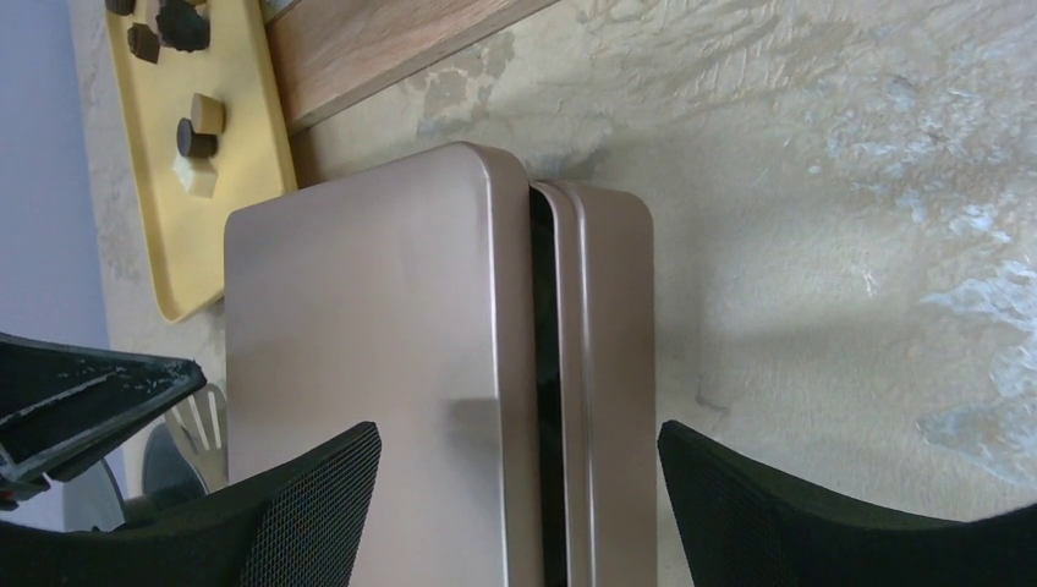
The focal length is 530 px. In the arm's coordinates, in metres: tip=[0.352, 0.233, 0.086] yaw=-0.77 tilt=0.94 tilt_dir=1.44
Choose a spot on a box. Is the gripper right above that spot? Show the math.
Box: pixel (612, 343)
Where the gripper would land: (531, 426)
Error right in the image ≈ 0.007 m
Error up in the image ≈ 0.021 m
Image right, in the arm's axes = (cos(yaw), sin(yaw)) = (cos(-0.77), sin(-0.77)) = (0.718, -0.696)
Image up, in the arm's axes = (-sin(yaw), cos(yaw)) = (0.696, 0.718)
Move = error right × image right + error up × image up = 0.007 × (0.718, -0.696) + 0.021 × (0.696, 0.718) = (0.020, 0.010) m
New position = tip + move = (0.352, 0.233) + (0.020, 0.010) = (0.372, 0.243) m
Length of the move = √(0.020² + 0.010²) = 0.022 m
Lined up (within 0.02 m)? 0.022 ≥ 0.02, so no
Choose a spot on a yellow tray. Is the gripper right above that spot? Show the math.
Yellow tray: pixel (231, 171)
Where the gripper would land: (531, 426)
Error right in the image ≈ -0.282 m
Error up in the image ≈ 0.118 m
Image right, in the arm's axes = (cos(yaw), sin(yaw)) = (cos(-0.77), sin(-0.77)) = (0.718, -0.696)
Image up, in the arm's axes = (-sin(yaw), cos(yaw)) = (0.696, 0.718)
Move = error right × image right + error up × image up = -0.282 × (0.718, -0.696) + 0.118 × (0.696, 0.718) = (-0.120, 0.281) m
New position = tip + move = (0.352, 0.233) + (-0.120, 0.281) = (0.232, 0.514) m
Length of the move = √((-0.120)² + 0.281²) = 0.306 m
Lined up (within 0.02 m)? 0.306 ≥ 0.02, so no
